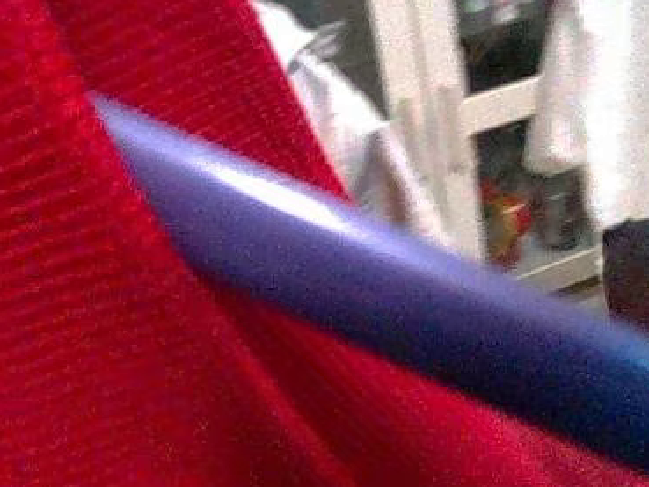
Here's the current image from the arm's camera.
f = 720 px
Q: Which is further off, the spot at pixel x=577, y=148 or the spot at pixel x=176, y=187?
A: spot at pixel x=577, y=148
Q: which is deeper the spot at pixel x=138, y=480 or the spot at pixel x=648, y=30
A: spot at pixel x=648, y=30
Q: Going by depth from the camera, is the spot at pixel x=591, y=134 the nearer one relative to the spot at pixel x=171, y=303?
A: nope
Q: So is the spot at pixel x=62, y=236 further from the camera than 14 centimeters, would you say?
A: nope
